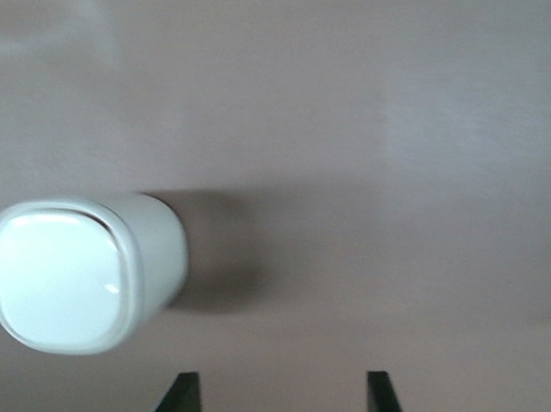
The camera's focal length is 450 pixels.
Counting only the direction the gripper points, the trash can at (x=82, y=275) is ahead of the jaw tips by 0.21 m.
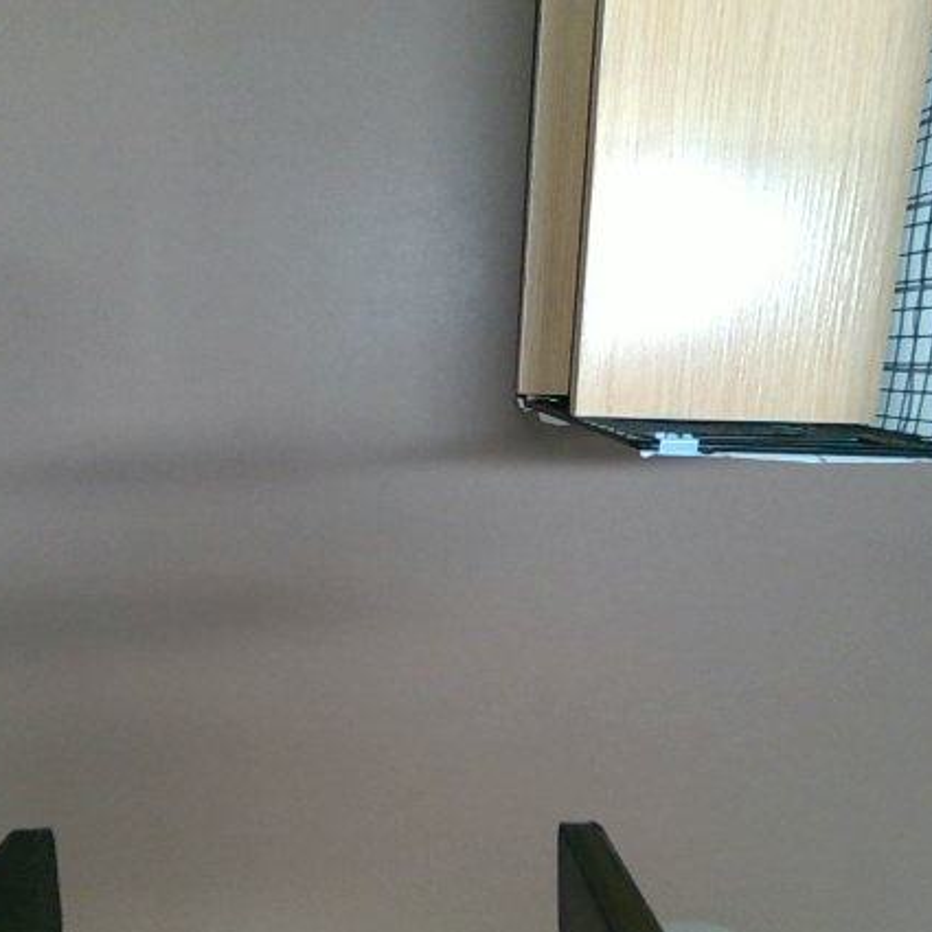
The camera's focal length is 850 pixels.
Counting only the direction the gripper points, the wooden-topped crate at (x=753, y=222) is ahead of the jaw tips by 0.27 m.
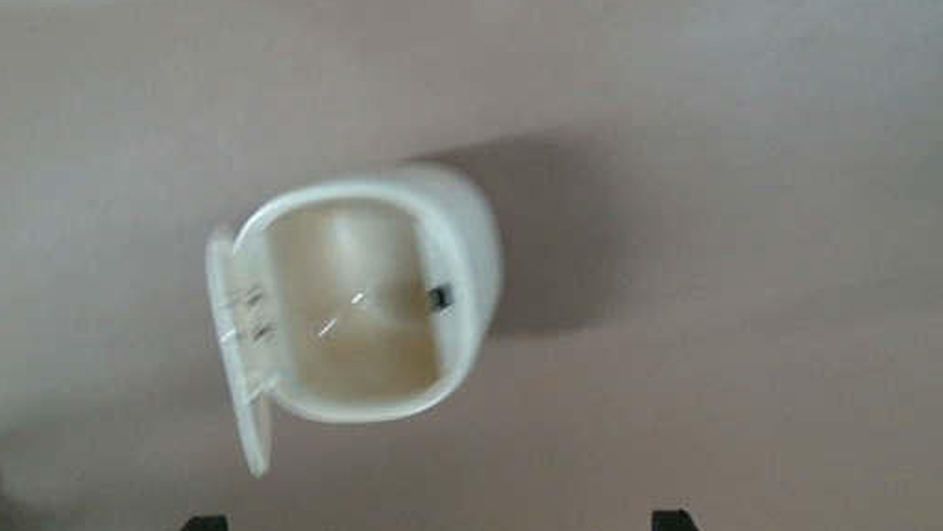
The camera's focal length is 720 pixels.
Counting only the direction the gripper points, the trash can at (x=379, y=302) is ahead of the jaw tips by 0.35 m.
